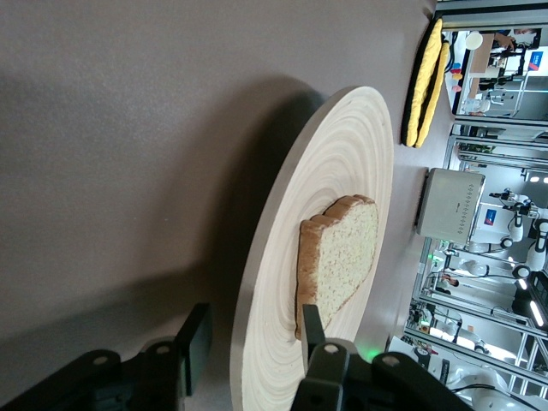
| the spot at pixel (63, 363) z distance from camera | 13 cm |
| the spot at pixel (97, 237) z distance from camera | 13 cm |
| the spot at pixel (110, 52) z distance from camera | 12 cm |
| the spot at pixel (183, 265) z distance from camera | 18 cm |
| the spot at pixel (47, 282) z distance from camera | 12 cm |
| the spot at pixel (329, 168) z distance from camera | 28 cm |
